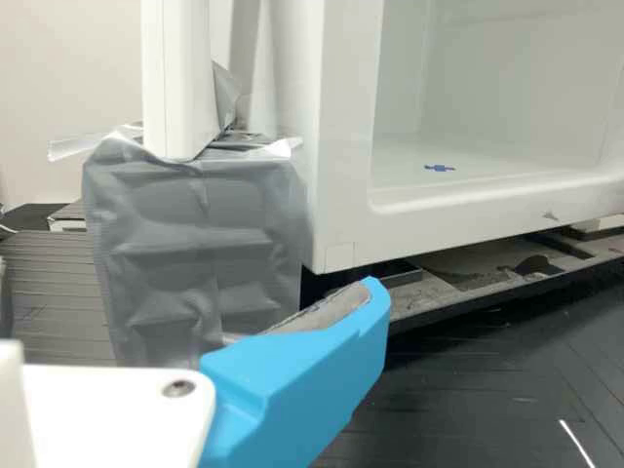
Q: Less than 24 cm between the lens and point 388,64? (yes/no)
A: no
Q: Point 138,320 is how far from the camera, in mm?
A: 208 mm or so.
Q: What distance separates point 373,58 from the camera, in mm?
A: Roughly 214 mm.
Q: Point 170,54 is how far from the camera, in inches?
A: Roughly 6.9 in from the viewpoint.
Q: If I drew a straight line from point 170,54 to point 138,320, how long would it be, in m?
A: Roughly 0.123 m in a straight line.
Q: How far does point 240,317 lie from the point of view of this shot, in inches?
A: Point 240,317 sits about 8.8 in away.
